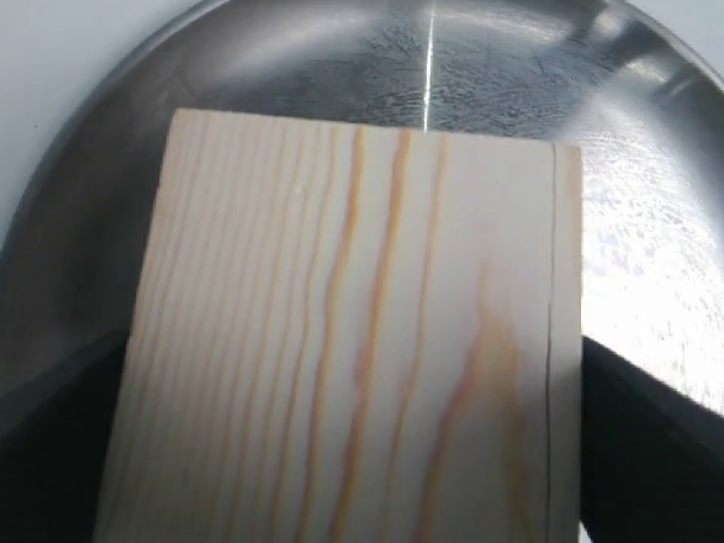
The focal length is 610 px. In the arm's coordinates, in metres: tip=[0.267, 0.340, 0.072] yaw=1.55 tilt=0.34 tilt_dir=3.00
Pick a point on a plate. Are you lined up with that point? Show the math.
Plate: pixel (476, 49)
Going straight down, the gripper lands at: (347, 409)
Gap right in the picture ≈ 0.045 m
Gap up in the picture ≈ 0.093 m
Picture right, in the arm's axes = (cos(yaw), sin(yaw)) = (cos(1.55), sin(1.55)) = (0.021, 1.000)
Picture up, in the arm's axes = (-sin(yaw), cos(yaw)) = (-1.000, 0.021)
Move = gap right × picture right + gap up × picture up = 0.045 × (0.021, 1.000) + 0.093 × (-1.000, 0.021) = (-0.092, 0.047) m
New position = tip + move = (0.267, 0.340) + (-0.092, 0.047) = (0.175, 0.387) m
Distance to move = √((-0.092)² + 0.047²) = 0.103 m
Lined up (within 0.02 m)? 0.103 ≥ 0.02, so no
